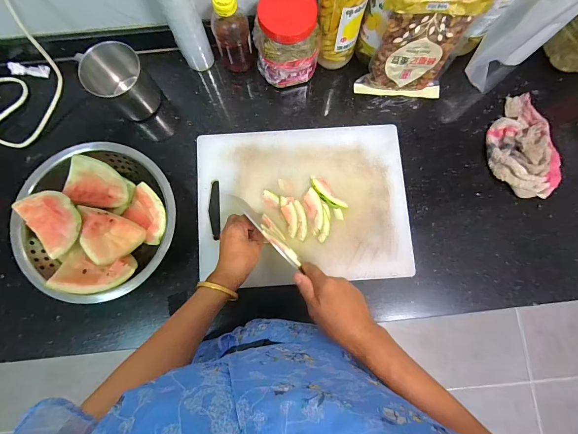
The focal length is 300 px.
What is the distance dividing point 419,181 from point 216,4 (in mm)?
473

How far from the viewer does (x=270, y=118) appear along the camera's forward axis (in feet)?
2.021

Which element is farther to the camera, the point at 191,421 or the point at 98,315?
the point at 98,315

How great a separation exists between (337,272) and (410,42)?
0.414 meters

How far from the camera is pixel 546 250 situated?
56.7 cm

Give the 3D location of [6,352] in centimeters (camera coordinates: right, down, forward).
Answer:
(-50.4, 24.2, 52.9)

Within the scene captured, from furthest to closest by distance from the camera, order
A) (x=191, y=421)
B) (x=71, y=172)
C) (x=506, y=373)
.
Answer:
(x=506, y=373) > (x=71, y=172) > (x=191, y=421)

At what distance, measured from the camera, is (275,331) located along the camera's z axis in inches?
15.72

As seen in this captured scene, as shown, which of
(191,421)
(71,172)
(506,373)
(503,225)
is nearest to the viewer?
(191,421)

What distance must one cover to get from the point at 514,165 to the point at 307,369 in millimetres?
566

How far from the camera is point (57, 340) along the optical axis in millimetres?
532

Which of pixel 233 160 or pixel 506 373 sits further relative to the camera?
pixel 506 373

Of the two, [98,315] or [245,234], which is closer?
[245,234]

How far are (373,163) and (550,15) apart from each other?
361 millimetres

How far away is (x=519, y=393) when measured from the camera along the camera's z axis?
1.316 metres

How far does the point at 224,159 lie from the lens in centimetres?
56.4

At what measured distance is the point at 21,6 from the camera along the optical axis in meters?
0.506

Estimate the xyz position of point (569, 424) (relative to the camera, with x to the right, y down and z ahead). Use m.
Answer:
(1.150, 0.850, 1.215)

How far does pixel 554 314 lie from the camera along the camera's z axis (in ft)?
4.555

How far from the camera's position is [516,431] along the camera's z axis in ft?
4.358

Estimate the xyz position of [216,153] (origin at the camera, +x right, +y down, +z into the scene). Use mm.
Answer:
(-138, -121, 564)

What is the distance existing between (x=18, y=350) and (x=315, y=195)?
0.594m

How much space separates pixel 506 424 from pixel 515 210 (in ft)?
4.462
